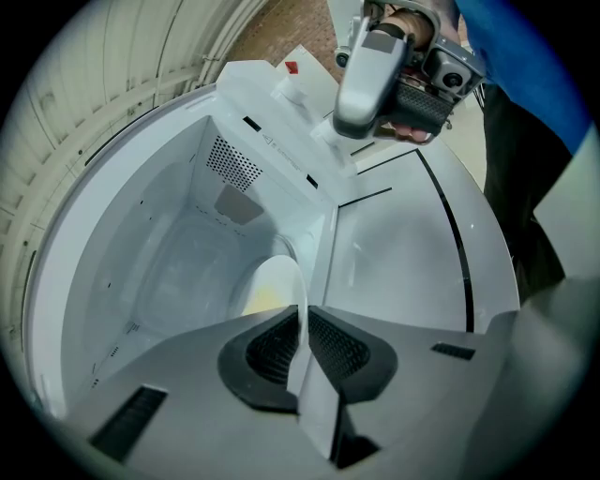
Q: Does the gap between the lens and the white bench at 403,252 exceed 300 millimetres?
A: nope
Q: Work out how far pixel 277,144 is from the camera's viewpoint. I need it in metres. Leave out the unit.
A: 0.143
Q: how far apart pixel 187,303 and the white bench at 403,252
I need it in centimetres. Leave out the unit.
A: 39.0
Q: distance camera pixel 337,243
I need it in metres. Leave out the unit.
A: 0.204
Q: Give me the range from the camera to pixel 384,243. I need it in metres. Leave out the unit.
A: 0.152
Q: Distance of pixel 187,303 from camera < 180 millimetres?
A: nope
